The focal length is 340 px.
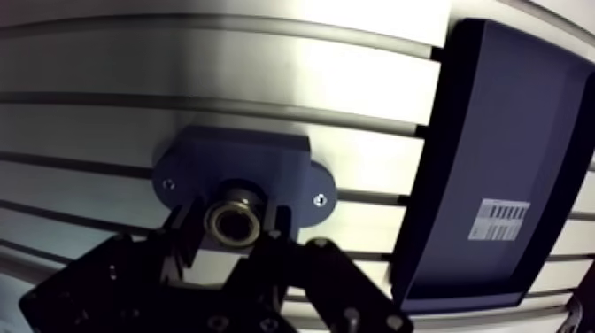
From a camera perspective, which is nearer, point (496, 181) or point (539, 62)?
point (539, 62)

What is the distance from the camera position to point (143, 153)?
0.679ft

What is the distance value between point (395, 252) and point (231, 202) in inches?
5.56

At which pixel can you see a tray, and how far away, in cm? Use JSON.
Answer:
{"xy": [509, 133], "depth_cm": 19.6}

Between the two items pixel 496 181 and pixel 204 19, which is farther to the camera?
pixel 496 181

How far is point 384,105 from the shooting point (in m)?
0.195

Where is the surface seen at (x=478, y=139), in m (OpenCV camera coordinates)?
(0.121, -0.024, 0.198)

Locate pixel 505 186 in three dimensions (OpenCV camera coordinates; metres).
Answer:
(0.154, 0.008, 0.213)

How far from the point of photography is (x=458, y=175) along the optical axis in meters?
0.209

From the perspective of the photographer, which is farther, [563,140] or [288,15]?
[563,140]

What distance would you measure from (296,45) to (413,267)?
161 millimetres

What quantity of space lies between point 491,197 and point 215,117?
19.9 cm

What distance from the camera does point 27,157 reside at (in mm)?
212

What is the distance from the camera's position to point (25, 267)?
255mm

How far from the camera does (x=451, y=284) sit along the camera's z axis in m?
0.251

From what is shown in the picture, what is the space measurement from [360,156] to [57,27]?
0.224 meters

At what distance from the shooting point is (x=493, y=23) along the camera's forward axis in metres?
0.144

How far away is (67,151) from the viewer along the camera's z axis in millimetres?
205
